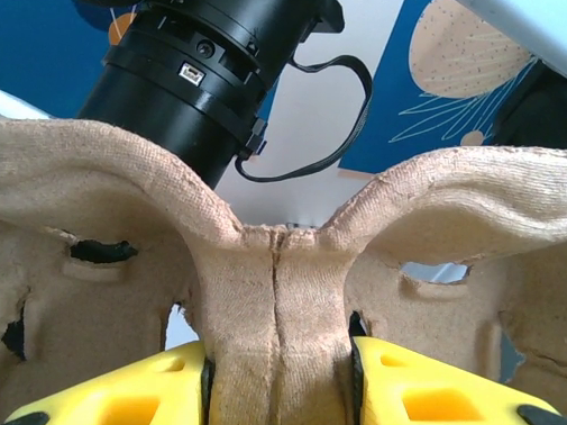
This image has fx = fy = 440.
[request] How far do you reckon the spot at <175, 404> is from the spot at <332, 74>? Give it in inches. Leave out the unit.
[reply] 22.3
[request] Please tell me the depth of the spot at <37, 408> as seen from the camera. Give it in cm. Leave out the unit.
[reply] 6.5
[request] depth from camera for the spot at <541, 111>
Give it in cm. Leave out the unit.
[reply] 29.5
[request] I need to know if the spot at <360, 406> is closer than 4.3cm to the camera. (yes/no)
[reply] No
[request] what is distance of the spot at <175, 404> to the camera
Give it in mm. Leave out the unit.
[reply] 66
